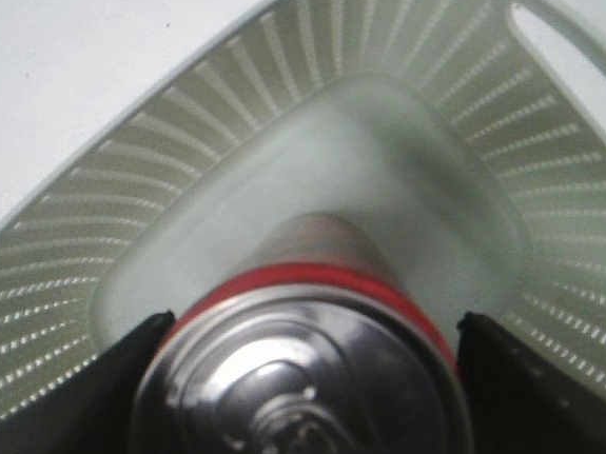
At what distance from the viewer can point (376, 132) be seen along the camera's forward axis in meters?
0.214

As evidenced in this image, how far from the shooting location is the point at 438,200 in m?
0.215

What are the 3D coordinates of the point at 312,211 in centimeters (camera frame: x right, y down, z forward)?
(0.4, -0.7, 21.6)

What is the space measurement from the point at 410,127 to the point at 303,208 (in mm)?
56

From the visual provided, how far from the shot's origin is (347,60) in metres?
0.206

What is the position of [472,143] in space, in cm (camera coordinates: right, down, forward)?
(6.8, -3.4, 20.8)

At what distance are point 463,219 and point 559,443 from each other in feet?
0.487

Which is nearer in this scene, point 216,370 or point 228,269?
point 216,370

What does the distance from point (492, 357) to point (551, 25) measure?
17.2 centimetres

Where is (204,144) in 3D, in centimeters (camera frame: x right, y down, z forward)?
(-3.9, -3.3, 20.4)

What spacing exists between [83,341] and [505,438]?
17.6cm

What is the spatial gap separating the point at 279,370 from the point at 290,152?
0.465ft

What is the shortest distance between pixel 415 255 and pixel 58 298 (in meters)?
0.144

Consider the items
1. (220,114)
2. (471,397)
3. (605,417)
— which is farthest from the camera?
(220,114)

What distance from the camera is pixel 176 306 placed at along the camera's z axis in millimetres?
219

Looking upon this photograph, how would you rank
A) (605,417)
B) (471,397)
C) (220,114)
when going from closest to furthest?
(605,417) < (471,397) < (220,114)

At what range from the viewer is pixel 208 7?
210 millimetres

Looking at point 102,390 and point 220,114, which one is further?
point 220,114

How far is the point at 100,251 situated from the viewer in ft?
0.691

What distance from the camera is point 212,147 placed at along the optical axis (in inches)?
8.17

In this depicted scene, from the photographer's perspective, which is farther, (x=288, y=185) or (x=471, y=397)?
(x=288, y=185)

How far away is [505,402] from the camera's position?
0.308 ft

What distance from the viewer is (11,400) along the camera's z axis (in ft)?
0.596
